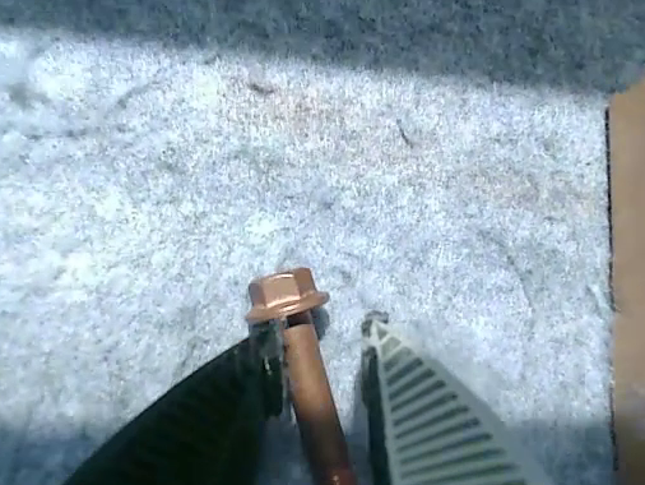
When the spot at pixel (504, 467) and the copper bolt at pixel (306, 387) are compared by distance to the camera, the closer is the spot at pixel (504, 467).
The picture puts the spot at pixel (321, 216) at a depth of 15.2 centimetres.
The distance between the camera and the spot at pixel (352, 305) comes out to 14.9 centimetres.
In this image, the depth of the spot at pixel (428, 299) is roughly 15.6 centimetres.
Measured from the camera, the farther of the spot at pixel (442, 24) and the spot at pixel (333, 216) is the spot at pixel (442, 24).
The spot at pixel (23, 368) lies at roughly 12.2 centimetres from the camera.
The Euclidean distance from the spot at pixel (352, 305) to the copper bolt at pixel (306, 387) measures 2.9 centimetres.
